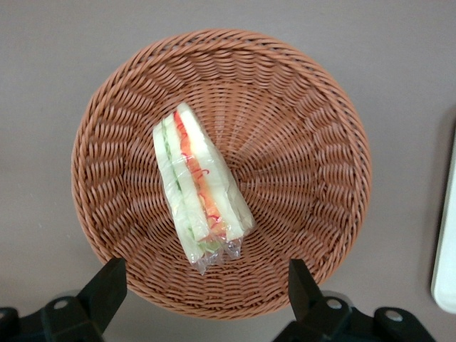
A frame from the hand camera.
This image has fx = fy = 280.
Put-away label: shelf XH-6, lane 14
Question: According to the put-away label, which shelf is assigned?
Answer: XH-6

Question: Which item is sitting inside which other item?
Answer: Wrapped sandwich in the wicker basket

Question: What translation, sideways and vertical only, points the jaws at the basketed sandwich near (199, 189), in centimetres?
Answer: left 1.2 / up 3.1

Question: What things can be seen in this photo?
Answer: Wrapped sandwich, wicker basket, black gripper fingers, part of a white object, grey surface

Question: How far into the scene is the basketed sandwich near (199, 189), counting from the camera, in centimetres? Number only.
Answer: 22.2

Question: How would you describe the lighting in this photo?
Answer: The lighting is soft and fairly even, with mild shadows.

